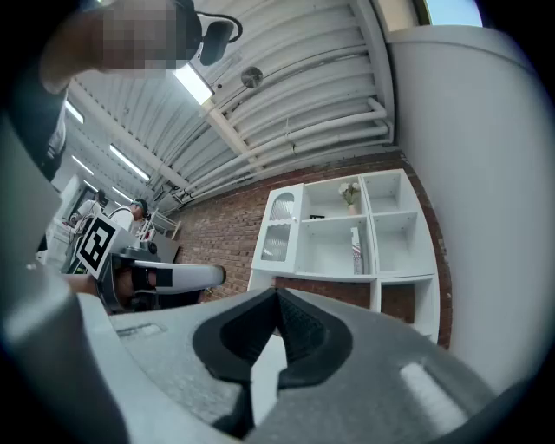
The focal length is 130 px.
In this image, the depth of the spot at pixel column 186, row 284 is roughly 110 mm.
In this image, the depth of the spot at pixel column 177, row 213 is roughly 3638 mm.
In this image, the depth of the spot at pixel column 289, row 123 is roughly 1486 mm.
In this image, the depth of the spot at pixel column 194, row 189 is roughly 2660 mm.
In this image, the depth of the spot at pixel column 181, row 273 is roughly 110 mm.
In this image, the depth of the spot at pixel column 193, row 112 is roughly 1424 mm.
